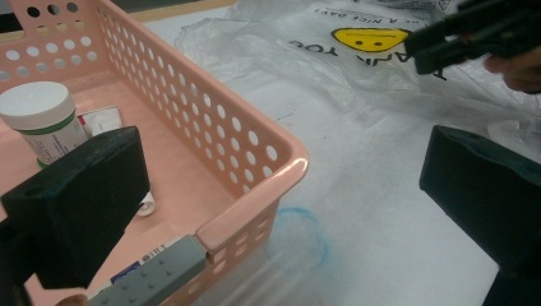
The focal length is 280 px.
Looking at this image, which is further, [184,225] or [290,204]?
[290,204]

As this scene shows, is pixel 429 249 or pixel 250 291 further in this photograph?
pixel 429 249

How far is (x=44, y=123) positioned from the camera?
0.18 metres

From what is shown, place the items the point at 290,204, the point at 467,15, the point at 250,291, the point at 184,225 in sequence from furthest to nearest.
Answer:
the point at 467,15
the point at 290,204
the point at 184,225
the point at 250,291

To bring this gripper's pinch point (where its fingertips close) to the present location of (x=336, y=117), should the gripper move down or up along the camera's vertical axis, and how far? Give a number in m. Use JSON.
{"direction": "up", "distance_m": 0.032}

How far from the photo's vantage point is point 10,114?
169mm

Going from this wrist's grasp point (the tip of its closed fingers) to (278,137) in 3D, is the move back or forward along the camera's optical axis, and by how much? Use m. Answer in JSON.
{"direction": "forward", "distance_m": 0.033}

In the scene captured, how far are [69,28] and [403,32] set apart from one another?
475 mm

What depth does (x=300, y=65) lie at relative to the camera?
1.159 ft

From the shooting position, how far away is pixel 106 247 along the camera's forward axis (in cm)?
6.7

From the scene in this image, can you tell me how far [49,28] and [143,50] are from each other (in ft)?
0.37

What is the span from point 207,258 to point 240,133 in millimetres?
81

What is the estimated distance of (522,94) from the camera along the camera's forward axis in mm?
351

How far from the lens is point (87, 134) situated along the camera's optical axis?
0.23 meters

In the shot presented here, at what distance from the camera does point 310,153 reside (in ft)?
0.82

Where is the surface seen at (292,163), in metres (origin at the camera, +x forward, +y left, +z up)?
(0.126, -0.010, -0.005)

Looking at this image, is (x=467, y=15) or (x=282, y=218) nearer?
(x=282, y=218)

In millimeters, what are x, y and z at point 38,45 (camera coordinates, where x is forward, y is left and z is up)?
(254, 215, 100)

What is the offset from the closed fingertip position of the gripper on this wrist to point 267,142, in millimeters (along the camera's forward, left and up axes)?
(41, 7, 1)

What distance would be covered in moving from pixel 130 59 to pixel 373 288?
266 mm

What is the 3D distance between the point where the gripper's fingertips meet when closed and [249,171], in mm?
72

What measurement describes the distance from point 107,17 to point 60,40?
0.188 ft

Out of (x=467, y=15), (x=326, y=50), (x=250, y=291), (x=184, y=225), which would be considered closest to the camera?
(x=250, y=291)

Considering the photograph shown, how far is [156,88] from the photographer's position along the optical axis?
0.765 ft

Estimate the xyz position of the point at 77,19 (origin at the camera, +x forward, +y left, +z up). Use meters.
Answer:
(0.263, 0.185, 0.128)

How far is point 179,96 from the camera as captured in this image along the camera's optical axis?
20.4cm

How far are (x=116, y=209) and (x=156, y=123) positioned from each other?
0.657 ft
